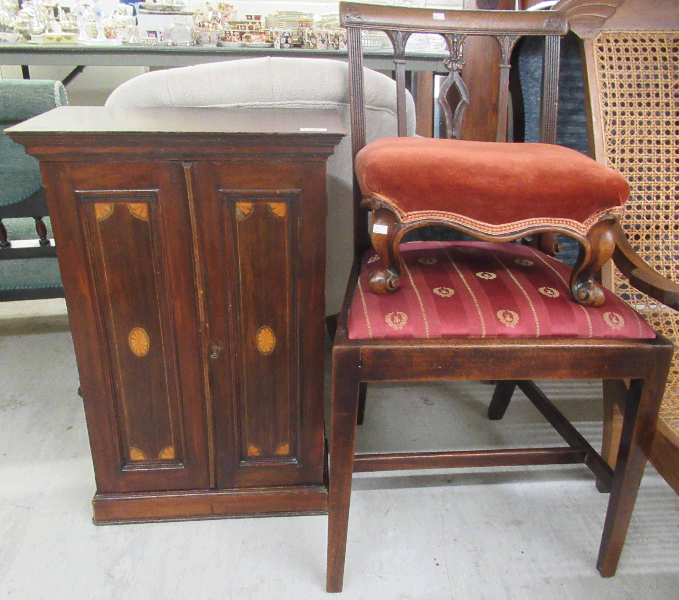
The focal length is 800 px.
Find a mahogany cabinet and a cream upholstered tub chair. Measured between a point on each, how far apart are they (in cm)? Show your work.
Mahogany cabinet: at (193, 300), depth ≈ 136.2 cm
Cream upholstered tub chair: at (285, 94), depth ≈ 152.7 cm
Gap in the image plane ≈ 41.8 cm
Depth gap = 152.7 - 136.2 = 16.5 cm
Total distance = sqrt(gap in the image plane^2 + depth gap^2) = sqrt(41.8^2 + 16.5^2) = 44.9 cm
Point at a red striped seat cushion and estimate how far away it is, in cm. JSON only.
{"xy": [483, 296], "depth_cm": 128.6}
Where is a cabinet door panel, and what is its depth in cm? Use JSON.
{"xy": [137, 323], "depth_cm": 137.4}
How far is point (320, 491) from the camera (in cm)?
152.5
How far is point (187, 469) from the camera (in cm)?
148.2
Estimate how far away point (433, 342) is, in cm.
125.5
